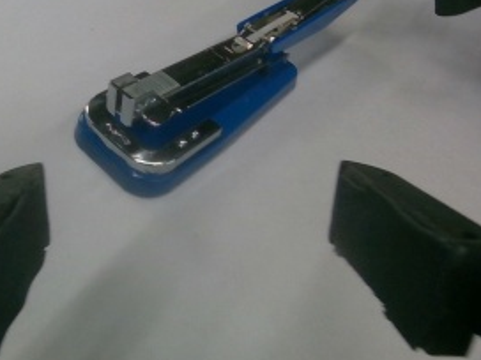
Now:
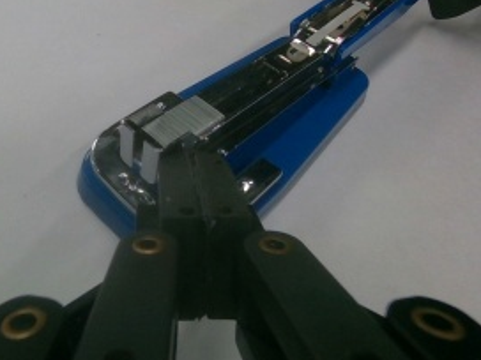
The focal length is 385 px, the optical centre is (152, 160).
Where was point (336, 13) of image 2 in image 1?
[273, 19]
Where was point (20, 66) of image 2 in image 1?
[29, 50]
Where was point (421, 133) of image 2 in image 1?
[334, 112]
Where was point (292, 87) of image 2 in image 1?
[233, 70]
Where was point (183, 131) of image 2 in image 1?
[149, 90]
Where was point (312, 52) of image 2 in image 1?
[250, 46]
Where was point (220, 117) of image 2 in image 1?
[176, 85]
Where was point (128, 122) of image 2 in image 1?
[112, 84]
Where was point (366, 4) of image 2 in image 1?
[297, 13]
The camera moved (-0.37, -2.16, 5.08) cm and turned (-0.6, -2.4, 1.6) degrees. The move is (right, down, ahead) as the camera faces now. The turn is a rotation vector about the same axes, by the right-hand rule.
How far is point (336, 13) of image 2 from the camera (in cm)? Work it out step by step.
Match in image 1: (273, 19)
Lens distortion: small
Without the rotation = (273, 19) rotated by (0.6, 2.4, -1.6) degrees = (287, 9)
Parallax in x = 287 − 336 = -49 px
Pixels from centre = 287 − 152 = 135 px
Depth = (focal length × move right − pixels from centre × move ahead) / parallax = (385 × (-0.37) − 135 × 5.08) / (-49) = (-142.45 − 685.8) / (-49) = -828.25 / (-49) = 16.9 cm
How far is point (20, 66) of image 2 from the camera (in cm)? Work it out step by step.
Match in image 1: (29, 50)
Lens distortion: small
Without the rotation = (29, 50) rotated by (0.6, 2.4, -1.6) degrees = (43, 50)
Parallax in x = 43 − 20 = 23 px
Pixels from centre = 43 − 152 = -109 px
Depth = (focal length × move right − pixels from centre × move ahead) / parallax = (385 × (-0.37) − (-109) × 5.08) / 23 = (-142.45 − (-553.72)) / 23 = 411.27 / 23 = 17.9 cm
